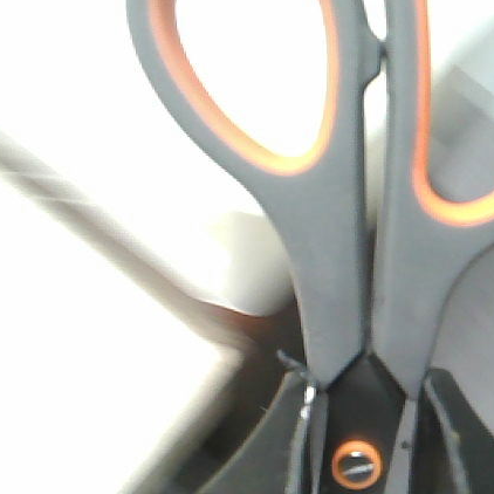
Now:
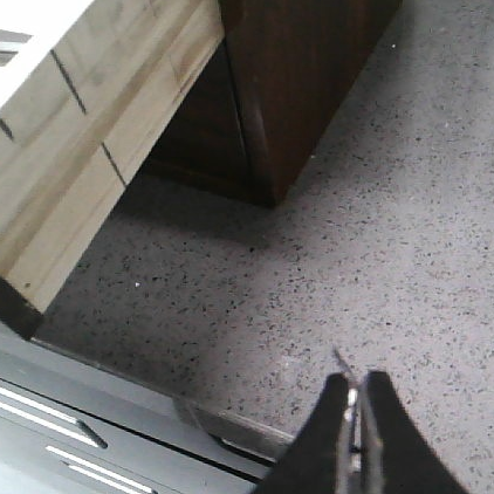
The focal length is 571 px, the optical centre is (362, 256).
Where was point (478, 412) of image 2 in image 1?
out of view
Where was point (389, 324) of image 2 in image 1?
out of view
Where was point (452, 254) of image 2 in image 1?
out of view
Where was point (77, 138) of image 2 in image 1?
out of view
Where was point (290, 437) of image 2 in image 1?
out of view
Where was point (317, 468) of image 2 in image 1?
on the gripper
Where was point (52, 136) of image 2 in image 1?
out of view
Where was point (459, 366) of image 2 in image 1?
out of view
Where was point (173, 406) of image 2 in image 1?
out of view
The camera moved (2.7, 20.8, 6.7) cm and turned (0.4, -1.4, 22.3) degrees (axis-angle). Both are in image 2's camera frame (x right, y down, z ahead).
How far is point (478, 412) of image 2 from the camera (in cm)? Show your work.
Same point in image 1: out of view, so can't triangulate
Estimated depth ≈ 27.2 cm
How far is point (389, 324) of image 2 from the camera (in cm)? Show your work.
Same point in image 1: out of view, so can't triangulate
Estimated depth ≈ 29.9 cm
